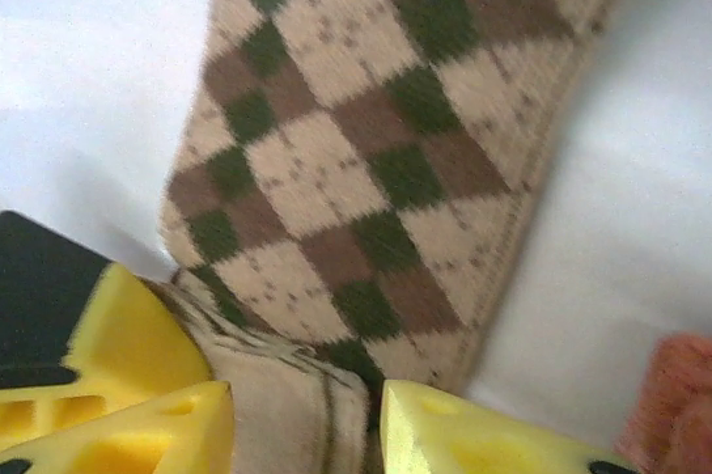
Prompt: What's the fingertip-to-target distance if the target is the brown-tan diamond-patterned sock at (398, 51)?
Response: 6.6 cm

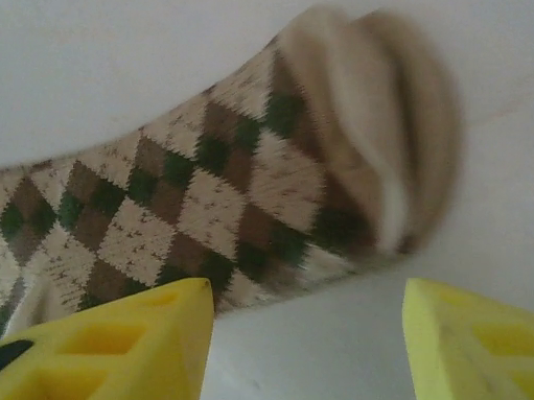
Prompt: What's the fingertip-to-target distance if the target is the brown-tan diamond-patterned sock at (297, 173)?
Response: 4.6 cm

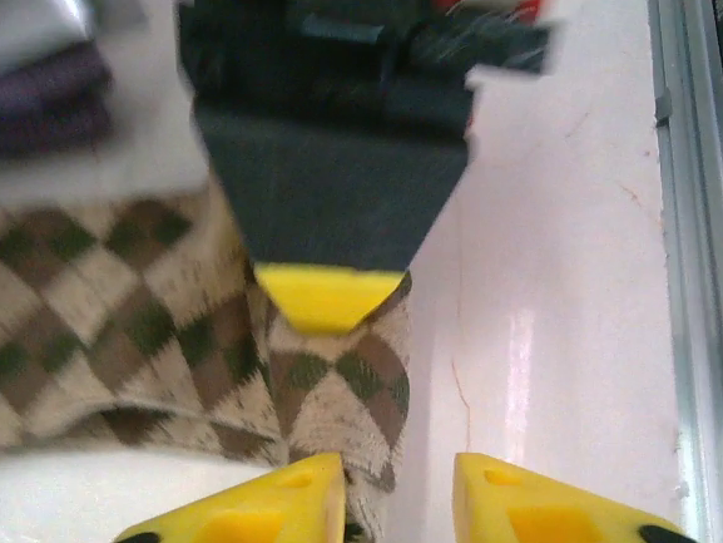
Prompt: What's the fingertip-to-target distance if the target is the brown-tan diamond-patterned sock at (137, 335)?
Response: 8.8 cm

